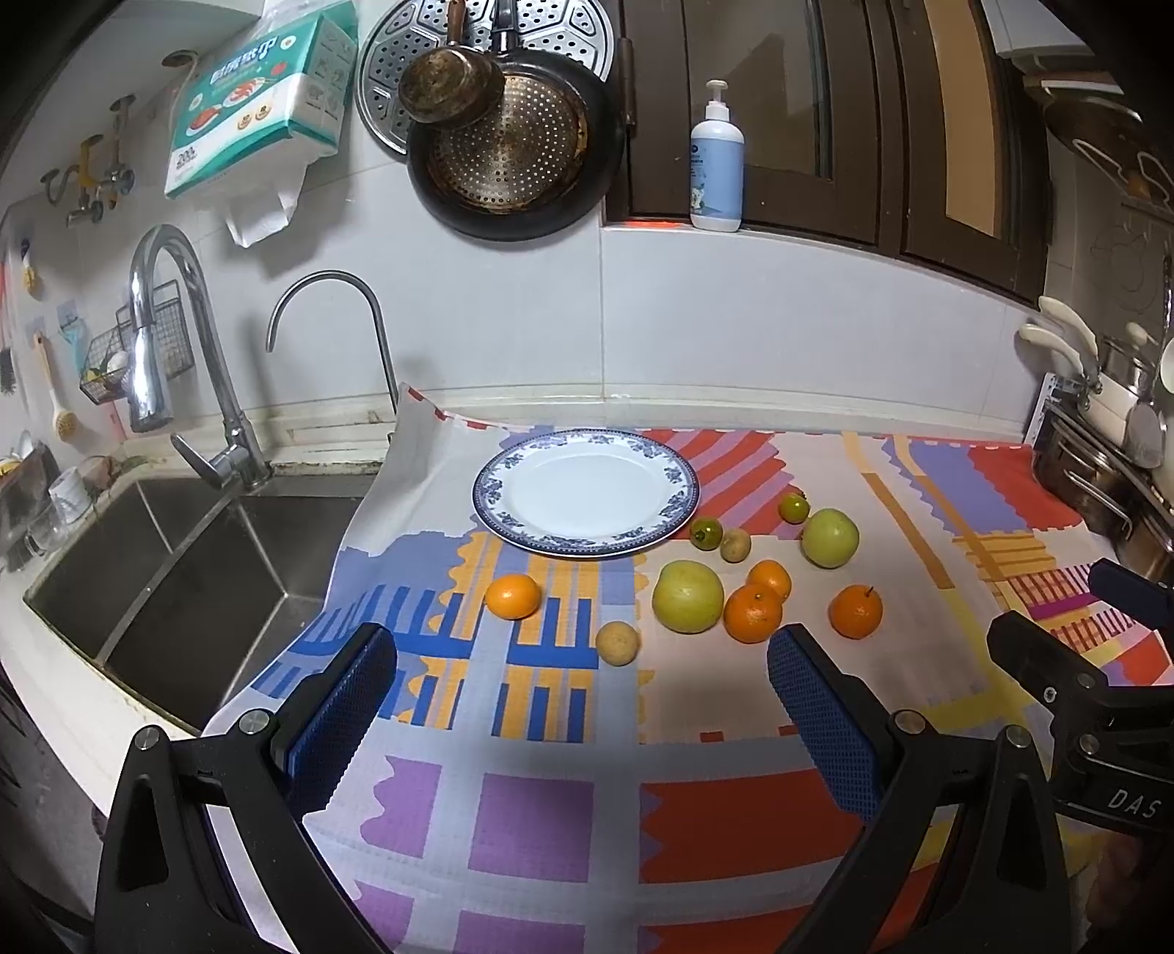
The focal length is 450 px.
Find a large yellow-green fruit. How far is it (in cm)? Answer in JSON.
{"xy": [688, 596], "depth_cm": 28.3}
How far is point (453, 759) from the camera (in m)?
0.225
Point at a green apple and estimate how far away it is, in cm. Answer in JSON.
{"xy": [829, 537], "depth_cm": 32.5}
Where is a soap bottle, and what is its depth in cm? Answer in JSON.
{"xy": [715, 169], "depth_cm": 37.2}
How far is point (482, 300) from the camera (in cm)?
47.3
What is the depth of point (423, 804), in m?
0.200
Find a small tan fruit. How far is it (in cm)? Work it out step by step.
Position in the image: (616, 644)
Opposite edges: (607, 663), (627, 623)
Apparent size = sqrt((627 - 607)^2 + (663 - 623)^2) = 45 px
Actual size: about 2.9 cm
Depth = focal length * actual size / apparent size = 450 * 2.9 / 45 = 29.0 cm
